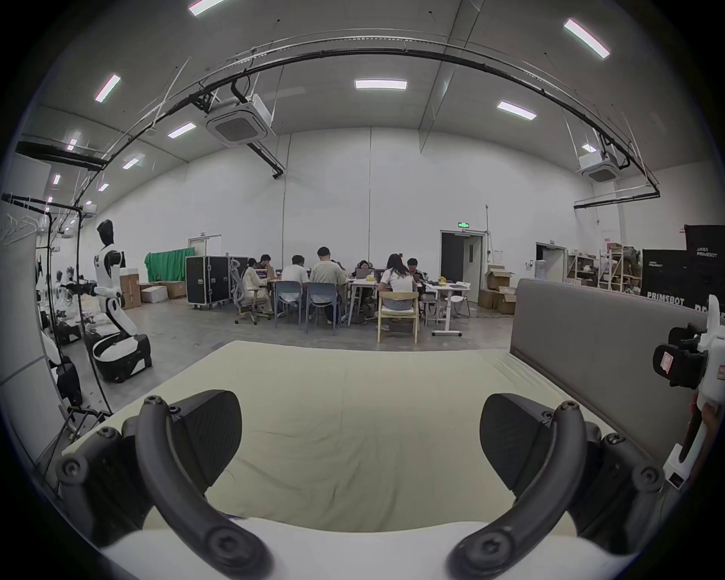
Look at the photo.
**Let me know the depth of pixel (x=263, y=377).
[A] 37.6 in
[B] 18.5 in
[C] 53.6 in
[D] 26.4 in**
[A] 37.6 in

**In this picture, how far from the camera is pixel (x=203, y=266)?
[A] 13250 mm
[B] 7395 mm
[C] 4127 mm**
[C] 4127 mm

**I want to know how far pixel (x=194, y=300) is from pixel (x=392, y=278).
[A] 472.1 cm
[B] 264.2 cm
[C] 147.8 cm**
[A] 472.1 cm

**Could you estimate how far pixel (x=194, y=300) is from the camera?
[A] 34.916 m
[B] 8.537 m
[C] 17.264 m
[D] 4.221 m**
[D] 4.221 m

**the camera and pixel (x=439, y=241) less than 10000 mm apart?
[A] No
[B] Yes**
[B] Yes

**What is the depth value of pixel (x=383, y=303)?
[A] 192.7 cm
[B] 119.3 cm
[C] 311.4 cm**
[C] 311.4 cm

